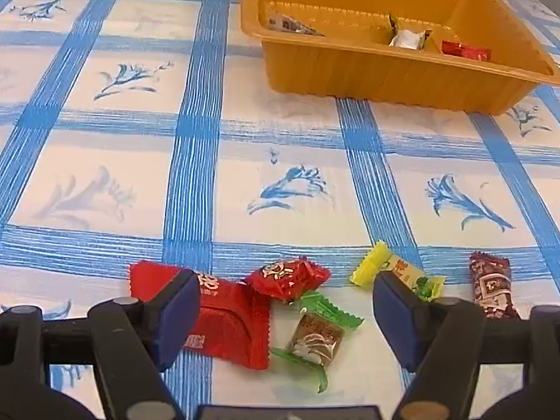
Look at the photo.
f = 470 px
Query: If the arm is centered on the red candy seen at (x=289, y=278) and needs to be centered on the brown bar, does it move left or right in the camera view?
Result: Right
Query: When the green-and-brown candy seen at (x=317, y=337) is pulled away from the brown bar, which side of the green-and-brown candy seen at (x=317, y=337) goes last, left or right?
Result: Right
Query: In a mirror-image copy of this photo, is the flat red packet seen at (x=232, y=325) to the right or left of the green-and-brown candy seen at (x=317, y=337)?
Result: Right
